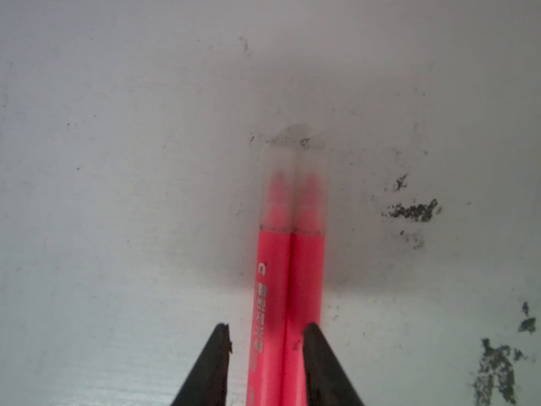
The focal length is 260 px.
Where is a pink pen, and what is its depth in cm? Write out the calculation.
Pixel: (310, 280)
Opposite edges: (288, 285), (321, 287)
Apparent span = sqrt((321 - 288)^2 + (287 - 285)^2) = 33 px
Actual span ≈ 1.5 cm
Depth = focal length * actual span / apparent span = 260 * 1.5 / 33 = 11.8 cm
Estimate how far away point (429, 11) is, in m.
0.133
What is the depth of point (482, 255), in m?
0.131
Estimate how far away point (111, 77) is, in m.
0.123
